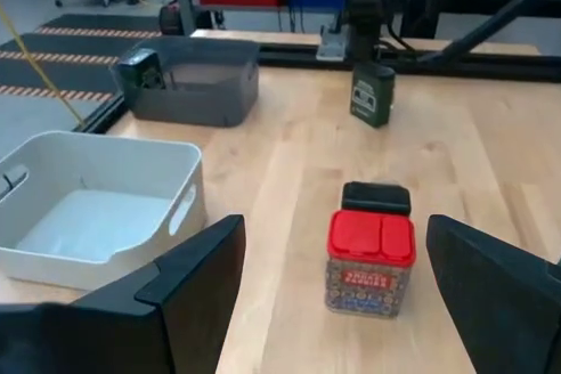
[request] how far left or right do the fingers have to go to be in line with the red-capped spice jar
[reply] Right by 4.1 centimeters.
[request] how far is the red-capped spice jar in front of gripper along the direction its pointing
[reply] 13.4 centimeters.
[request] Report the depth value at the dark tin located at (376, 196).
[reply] 31.0 centimeters.
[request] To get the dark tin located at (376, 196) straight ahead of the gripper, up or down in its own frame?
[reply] Down.
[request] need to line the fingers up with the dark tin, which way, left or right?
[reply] Right.
